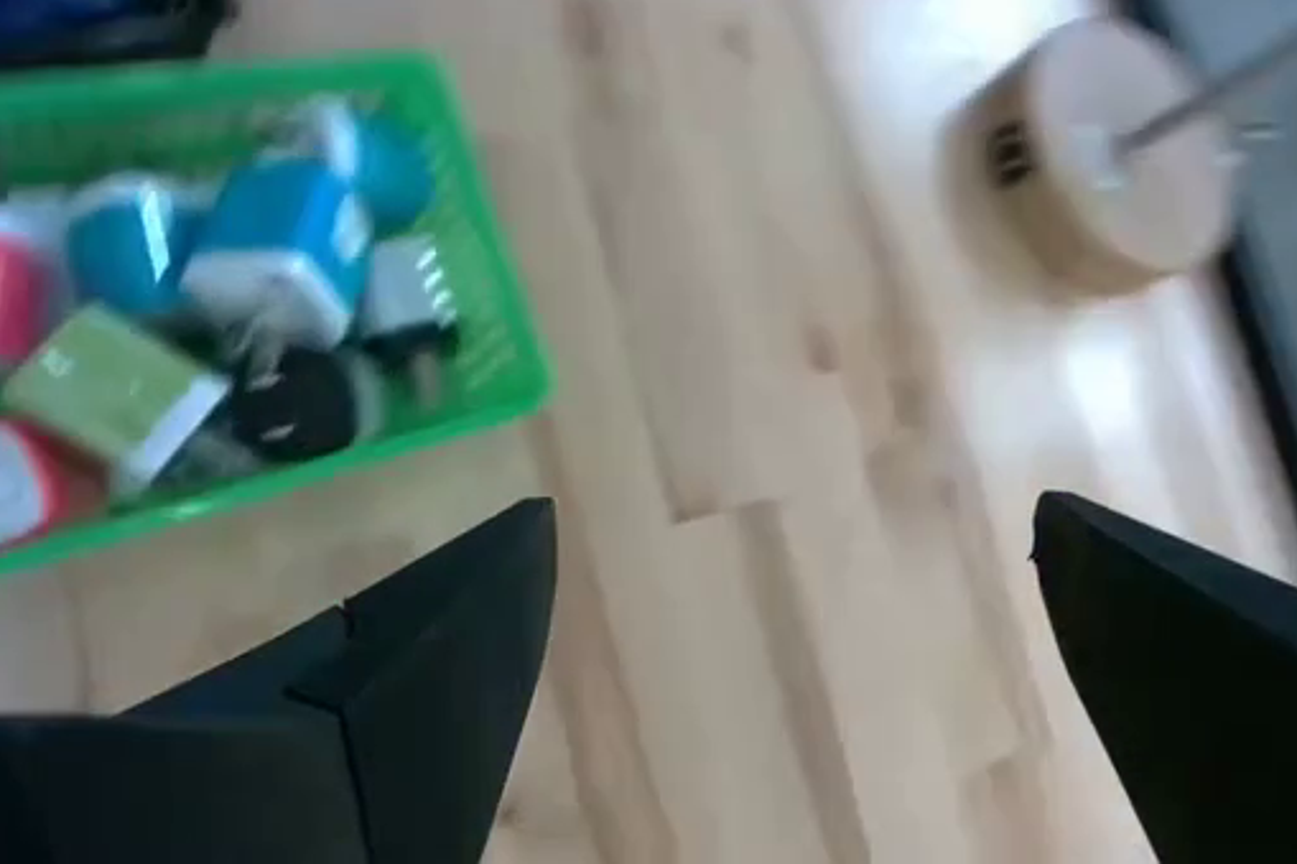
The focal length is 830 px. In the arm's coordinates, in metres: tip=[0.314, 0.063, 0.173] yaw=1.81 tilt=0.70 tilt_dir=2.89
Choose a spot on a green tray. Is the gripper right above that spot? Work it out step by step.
Green tray: at (156, 115)
Spot straight below the gripper: (559, 578)
Error right in the picture ≈ -0.124 m
Error up in the picture ≈ 0.118 m
Picture right, in the arm's axes = (cos(yaw), sin(yaw)) = (cos(1.81), sin(1.81)) = (-0.237, 0.972)
Picture up, in the arm's axes = (-sin(yaw), cos(yaw)) = (-0.972, -0.237)
Move = error right * picture right + error up * picture up = -0.124 * (-0.237, 0.972) + 0.118 * (-0.972, -0.237) = (-0.085, -0.148) m
New position = tip + move = (0.314, 0.063) + (-0.085, -0.148) = (0.229, -0.085) m
Length of the move = sqrt((-0.085)^2 + (-0.148)^2) = 0.171 m
Lined up (within 0.02 m)? 0.171 >= 0.02, so no
